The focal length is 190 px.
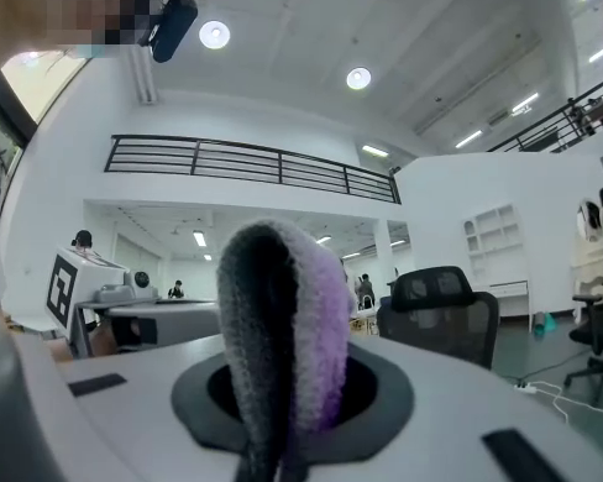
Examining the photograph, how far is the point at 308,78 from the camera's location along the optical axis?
3.540 meters

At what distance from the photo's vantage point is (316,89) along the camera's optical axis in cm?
383.0

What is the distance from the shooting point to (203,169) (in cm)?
259.8

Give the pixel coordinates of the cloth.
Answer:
(279, 335)

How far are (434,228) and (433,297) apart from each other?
3301 millimetres

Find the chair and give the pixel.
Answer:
(442,305)

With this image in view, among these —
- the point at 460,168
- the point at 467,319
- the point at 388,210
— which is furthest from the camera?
the point at 388,210

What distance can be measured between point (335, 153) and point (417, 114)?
11.945 feet

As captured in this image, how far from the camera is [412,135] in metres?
5.163

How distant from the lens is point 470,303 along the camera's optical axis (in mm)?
515

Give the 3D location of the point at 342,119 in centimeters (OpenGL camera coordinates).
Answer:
(101.1, 295.8, -396.3)

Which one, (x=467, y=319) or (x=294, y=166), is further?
(x=294, y=166)

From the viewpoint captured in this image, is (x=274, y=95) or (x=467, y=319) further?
(x=274, y=95)

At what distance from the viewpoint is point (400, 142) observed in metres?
4.751

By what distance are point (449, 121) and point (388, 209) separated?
14.789 feet

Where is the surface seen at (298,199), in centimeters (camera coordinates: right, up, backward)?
(-5.1, 66.4, -293.1)

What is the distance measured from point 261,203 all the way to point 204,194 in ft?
2.675

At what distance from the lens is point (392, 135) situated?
182.83 inches

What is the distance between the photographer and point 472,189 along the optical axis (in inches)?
95.61
